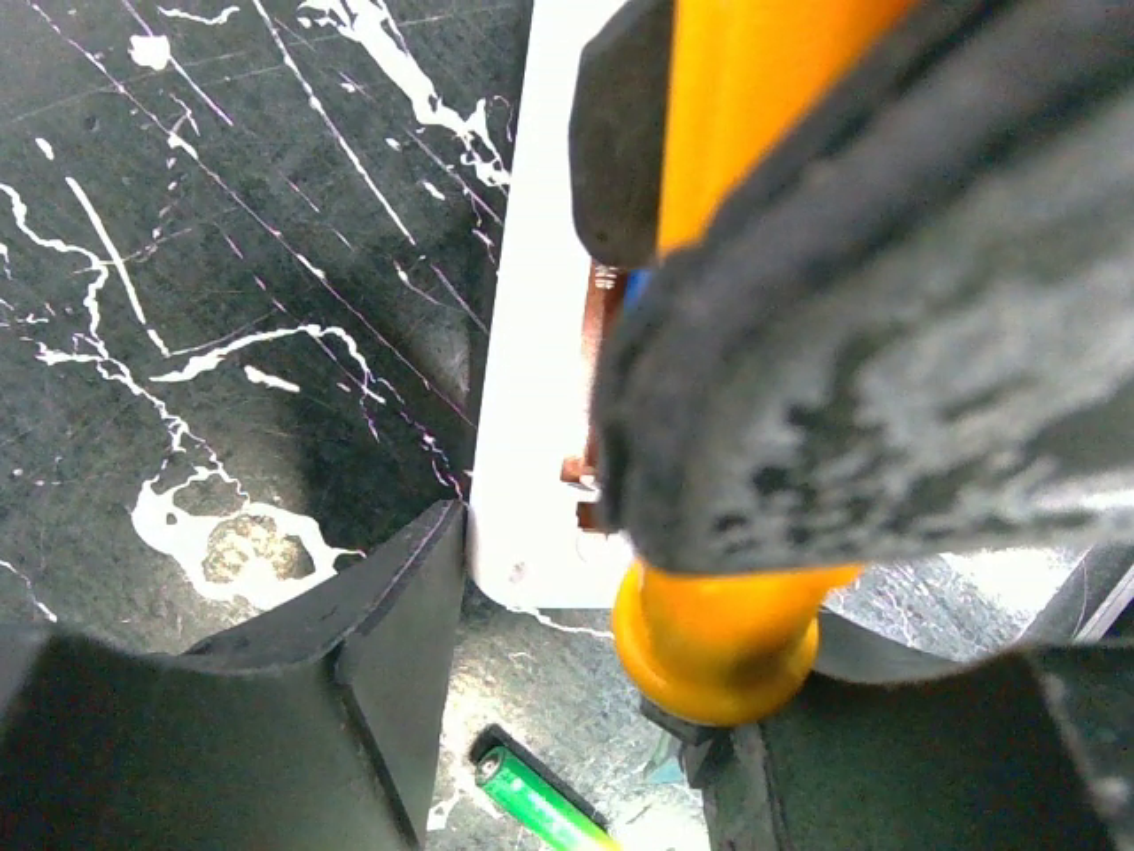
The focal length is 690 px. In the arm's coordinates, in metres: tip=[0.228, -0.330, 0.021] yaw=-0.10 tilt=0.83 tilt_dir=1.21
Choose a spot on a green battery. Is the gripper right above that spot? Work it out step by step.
Green battery: pixel (521, 793)
Where the gripper would land: (560, 521)
Offset right in the picture ≈ -0.007 m
Offset up in the picture ≈ -0.065 m
Picture right, in the arm's axes = (cos(yaw), sin(yaw)) = (cos(-0.10), sin(-0.10)) = (0.995, -0.100)
Picture up, in the arm's axes = (-sin(yaw), cos(yaw)) = (0.100, 0.995)
Move = offset right · picture right + offset up · picture up = -0.007 · (0.995, -0.100) + (-0.065) · (0.100, 0.995) = (-0.013, -0.064) m
Target = tip + move = (0.228, -0.330) + (-0.013, -0.064) = (0.215, -0.394) m
Distance to move = √((-0.013)² + (-0.064)²) = 0.065 m
Lined up (within 0.02 m)? 0.065 ≥ 0.02, so no
